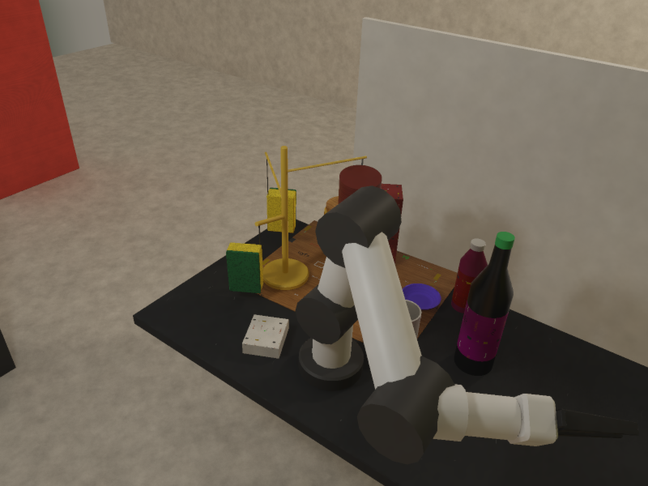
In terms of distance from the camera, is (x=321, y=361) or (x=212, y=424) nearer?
(x=321, y=361)

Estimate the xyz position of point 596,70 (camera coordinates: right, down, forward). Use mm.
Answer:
(612, -387, 1236)

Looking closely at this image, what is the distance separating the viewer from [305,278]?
4.213ft

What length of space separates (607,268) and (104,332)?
175.4cm

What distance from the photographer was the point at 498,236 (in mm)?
932

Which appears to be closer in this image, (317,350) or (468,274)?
(317,350)

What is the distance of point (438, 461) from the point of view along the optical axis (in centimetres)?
91.3

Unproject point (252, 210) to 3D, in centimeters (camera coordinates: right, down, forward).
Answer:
(-37.9, -17.4, 291.2)

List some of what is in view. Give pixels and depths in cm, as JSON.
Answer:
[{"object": "sponge", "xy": [245, 267], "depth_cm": 117.4}, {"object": "bowl", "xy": [422, 296], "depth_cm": 125.8}, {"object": "bottle", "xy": [468, 273], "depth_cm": 116.2}]

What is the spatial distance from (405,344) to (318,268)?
61.5cm

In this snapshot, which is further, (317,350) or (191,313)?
(191,313)

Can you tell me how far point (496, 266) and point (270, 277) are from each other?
0.539 m

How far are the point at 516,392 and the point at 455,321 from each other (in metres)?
0.207

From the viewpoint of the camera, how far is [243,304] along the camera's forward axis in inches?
48.18

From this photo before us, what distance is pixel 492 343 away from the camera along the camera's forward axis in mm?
1024

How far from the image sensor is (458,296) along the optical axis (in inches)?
47.58

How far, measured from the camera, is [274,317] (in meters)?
1.148

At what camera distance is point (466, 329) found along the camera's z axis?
103.3 centimetres
